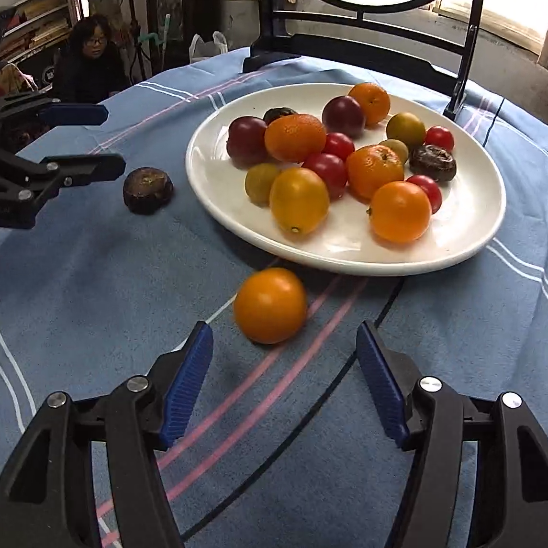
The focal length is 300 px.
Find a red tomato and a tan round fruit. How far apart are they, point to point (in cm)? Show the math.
Red tomato: at (433, 192), depth ≈ 17.8 cm
Tan round fruit: at (261, 177), depth ≈ 18.9 cm
Gap in the image plane ≈ 11.6 cm
Depth gap = 18.9 − 17.8 = 1.1 cm
Total distance = √(gap in the image plane² + depth gap²) = √(11.6² + 1.1²) = 11.7 cm
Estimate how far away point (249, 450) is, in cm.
11.1
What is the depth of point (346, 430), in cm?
11.7
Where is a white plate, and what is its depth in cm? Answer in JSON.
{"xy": [343, 246], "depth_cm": 17.8}
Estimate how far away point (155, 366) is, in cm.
8.5
